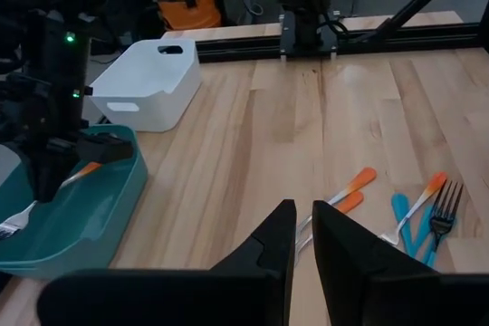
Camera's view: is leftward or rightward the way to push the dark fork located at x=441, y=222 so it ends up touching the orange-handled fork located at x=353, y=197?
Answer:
leftward
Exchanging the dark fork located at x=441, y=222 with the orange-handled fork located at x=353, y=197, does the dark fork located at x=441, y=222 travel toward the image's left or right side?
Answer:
left
